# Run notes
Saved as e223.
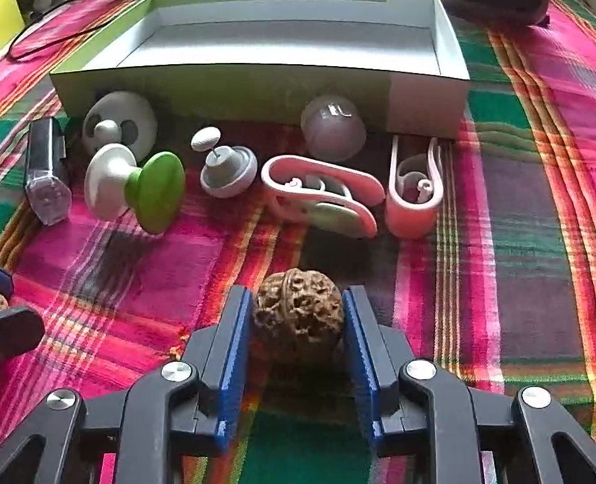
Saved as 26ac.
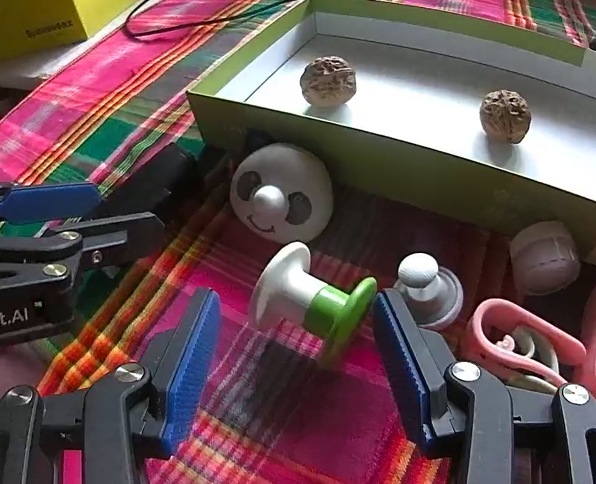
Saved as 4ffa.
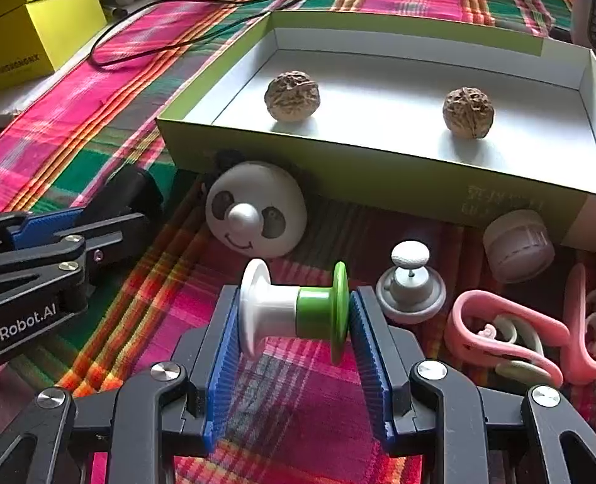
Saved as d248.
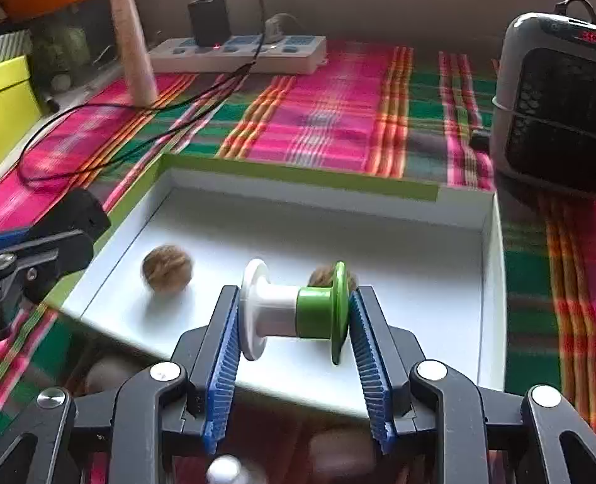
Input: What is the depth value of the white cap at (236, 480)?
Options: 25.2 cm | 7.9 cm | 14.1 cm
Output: 14.1 cm
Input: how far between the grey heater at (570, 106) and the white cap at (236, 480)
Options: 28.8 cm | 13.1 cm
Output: 28.8 cm
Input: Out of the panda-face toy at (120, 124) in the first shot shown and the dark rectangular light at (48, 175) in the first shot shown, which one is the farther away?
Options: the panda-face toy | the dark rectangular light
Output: the panda-face toy
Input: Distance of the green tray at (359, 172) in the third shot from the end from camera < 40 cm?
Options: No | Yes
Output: Yes
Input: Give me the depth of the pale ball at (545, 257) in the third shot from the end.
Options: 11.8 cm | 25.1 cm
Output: 11.8 cm
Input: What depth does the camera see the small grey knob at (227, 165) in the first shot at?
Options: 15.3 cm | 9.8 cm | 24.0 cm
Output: 15.3 cm
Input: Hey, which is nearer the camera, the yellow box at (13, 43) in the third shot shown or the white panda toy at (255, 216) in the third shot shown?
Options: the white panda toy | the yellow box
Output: the white panda toy
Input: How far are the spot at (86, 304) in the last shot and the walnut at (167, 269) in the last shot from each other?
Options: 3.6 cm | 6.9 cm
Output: 6.9 cm
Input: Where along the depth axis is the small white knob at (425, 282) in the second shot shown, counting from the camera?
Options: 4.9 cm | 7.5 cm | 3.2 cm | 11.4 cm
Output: 11.4 cm
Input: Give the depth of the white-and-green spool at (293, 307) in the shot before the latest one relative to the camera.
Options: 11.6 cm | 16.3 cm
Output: 11.6 cm
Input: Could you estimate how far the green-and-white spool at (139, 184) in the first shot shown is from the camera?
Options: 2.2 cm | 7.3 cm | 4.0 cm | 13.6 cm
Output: 13.6 cm
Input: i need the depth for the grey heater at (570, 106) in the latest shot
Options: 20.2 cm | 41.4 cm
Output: 20.2 cm
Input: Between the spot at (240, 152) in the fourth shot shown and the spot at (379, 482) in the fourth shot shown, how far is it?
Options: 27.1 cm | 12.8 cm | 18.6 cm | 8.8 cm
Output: 27.1 cm
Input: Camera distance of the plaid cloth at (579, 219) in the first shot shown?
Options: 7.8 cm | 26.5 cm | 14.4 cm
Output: 14.4 cm
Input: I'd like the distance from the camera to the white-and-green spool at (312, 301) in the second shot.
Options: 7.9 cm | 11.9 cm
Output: 11.9 cm
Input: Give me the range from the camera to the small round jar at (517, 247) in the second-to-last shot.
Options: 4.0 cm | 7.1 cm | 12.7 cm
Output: 12.7 cm
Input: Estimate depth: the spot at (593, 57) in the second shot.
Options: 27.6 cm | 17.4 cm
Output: 17.4 cm
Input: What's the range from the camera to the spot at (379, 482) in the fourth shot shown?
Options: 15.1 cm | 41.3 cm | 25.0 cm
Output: 15.1 cm
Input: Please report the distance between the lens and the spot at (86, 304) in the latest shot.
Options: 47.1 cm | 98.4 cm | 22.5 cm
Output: 22.5 cm
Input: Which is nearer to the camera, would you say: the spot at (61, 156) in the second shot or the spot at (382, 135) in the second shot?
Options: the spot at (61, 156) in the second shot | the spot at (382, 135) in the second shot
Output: the spot at (382, 135) in the second shot
